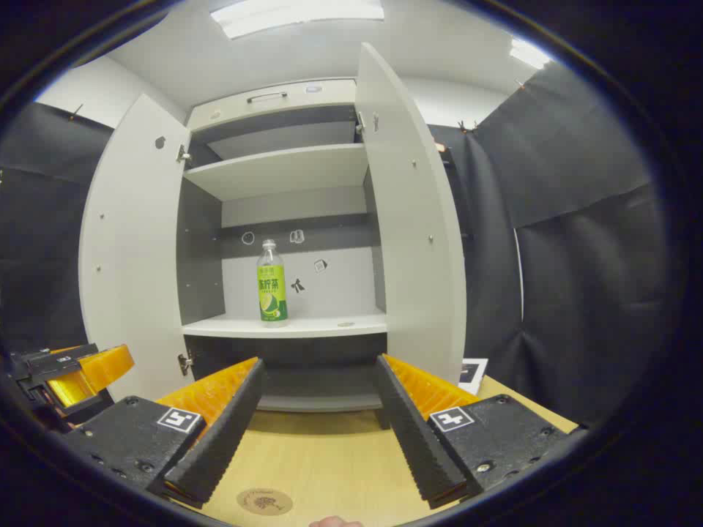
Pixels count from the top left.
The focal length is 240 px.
more distant of the point at <342, 283> / the point at <327, 110> = The point at <342, 283>
camera proximity the point at <510, 273> vs the point at <409, 104> = The point at <409, 104>
greater camera distance (the point at <476, 180>, the point at <425, 189>) = The point at <476, 180>
the point at <373, 103> distance from lens = 12.8 inches
